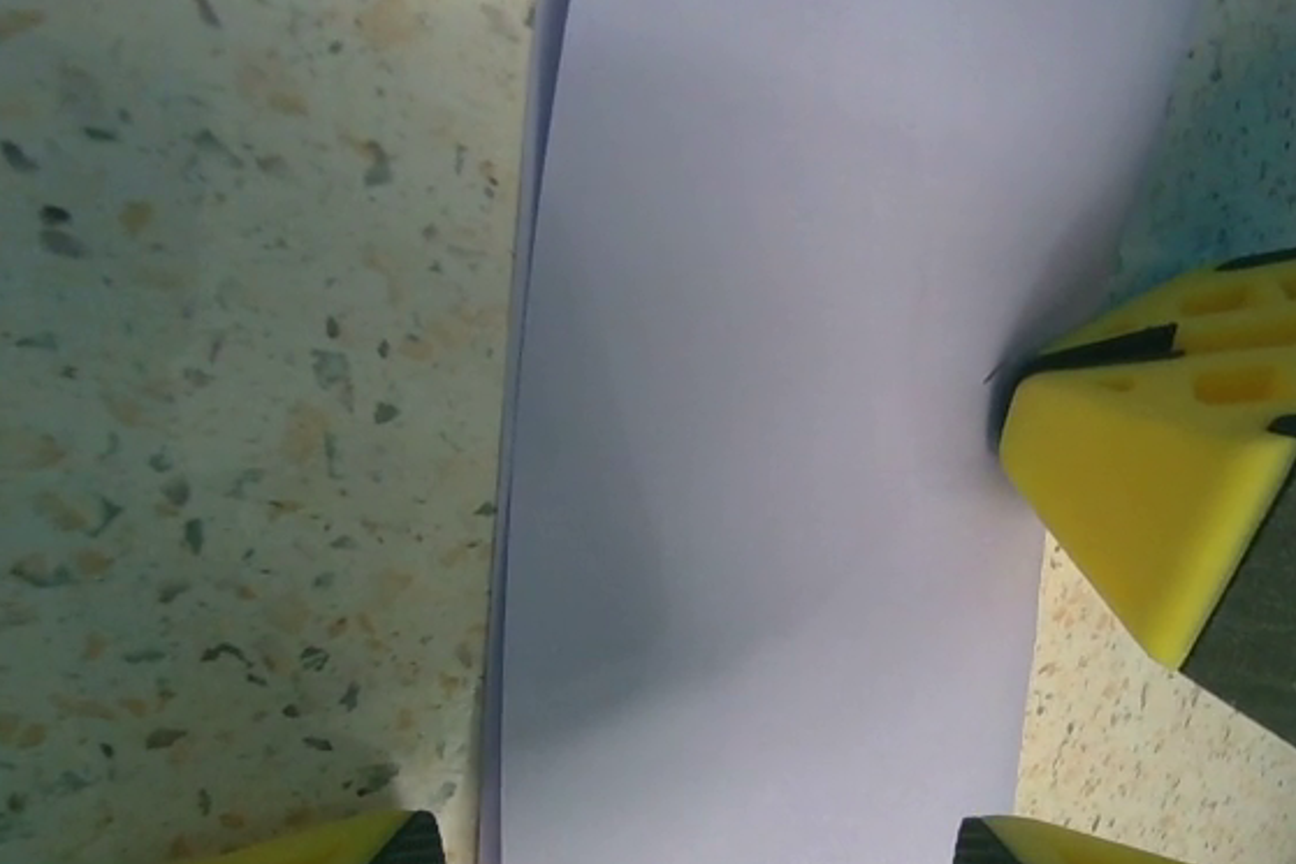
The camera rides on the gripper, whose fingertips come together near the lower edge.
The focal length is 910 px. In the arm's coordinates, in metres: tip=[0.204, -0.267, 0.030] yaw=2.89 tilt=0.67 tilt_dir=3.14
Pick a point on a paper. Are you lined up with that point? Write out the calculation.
Paper: pixel (831, 186)
Where the gripper would land if it went straight down: (593, 769)
Offset right in the picture ≈ 0.034 m
Offset up in the picture ≈ 0.067 m
Picture right, in the arm's axes = (cos(yaw), sin(yaw)) = (cos(2.89), sin(2.89)) = (-0.969, 0.249)
Picture up, in the arm's axes = (-sin(yaw), cos(yaw)) = (-0.249, -0.969)
Move = offset right × picture right + offset up × picture up = 0.034 × (-0.969, 0.249) + 0.067 × (-0.249, -0.969) = (-0.050, -0.056) m
Goal = tip + move = (0.204, -0.267) + (-0.050, -0.056) = (0.154, -0.323) m
Distance to move = √((-0.050)² + (-0.056)²) = 0.075 m
Lined up (within 0.02 m)? 0.075 ≥ 0.02, so no
